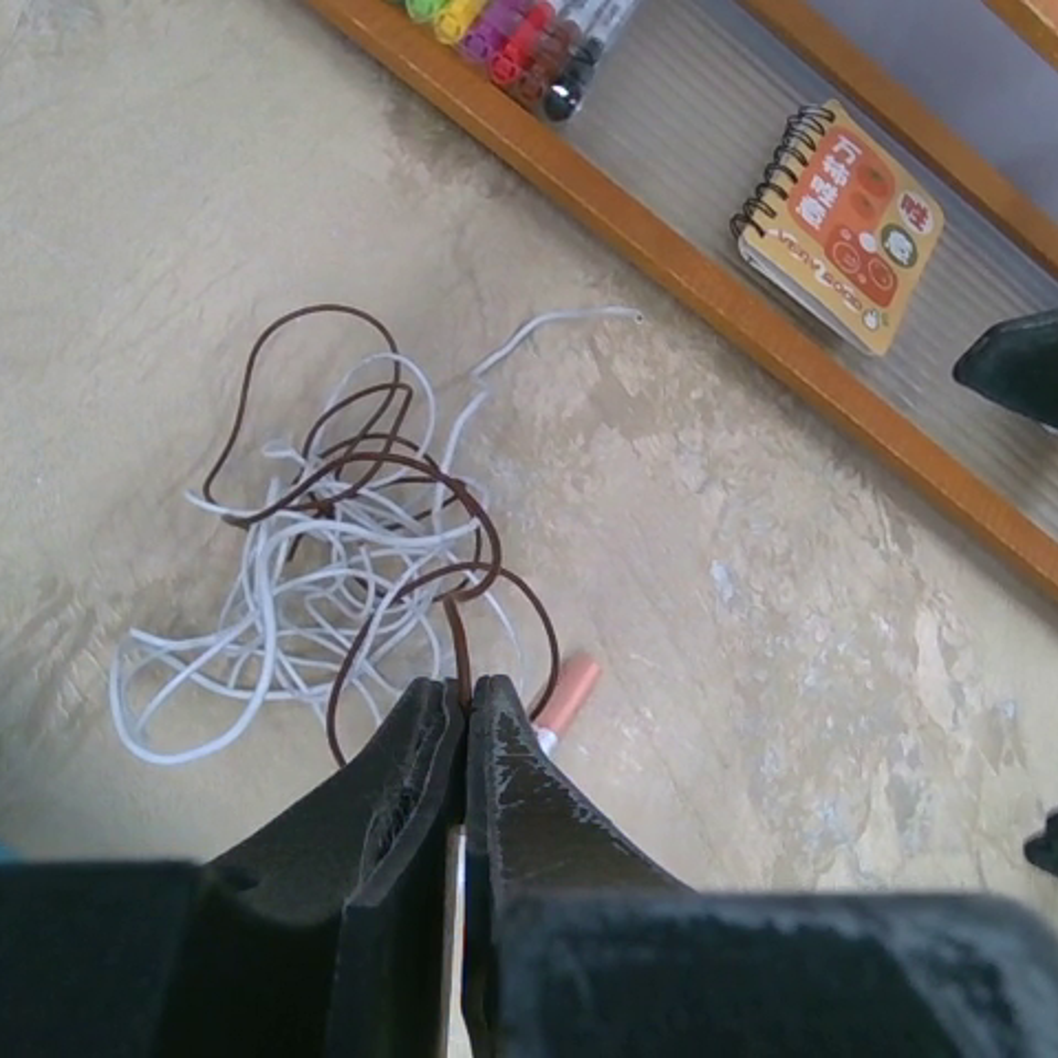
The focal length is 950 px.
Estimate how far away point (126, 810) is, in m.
0.274
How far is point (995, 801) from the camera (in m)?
0.393
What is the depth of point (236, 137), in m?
0.346
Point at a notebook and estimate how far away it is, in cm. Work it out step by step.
Location: (836, 230)
Opposite edges: (765, 166), (919, 276)
Span in pixels = √((919 - 765)² + (276 - 166)²) = 189 px
Physical span ≈ 8.6 cm
Depth = focal length · physical span / span in pixels = 950 · 8.6 / 189 = 43.2 cm
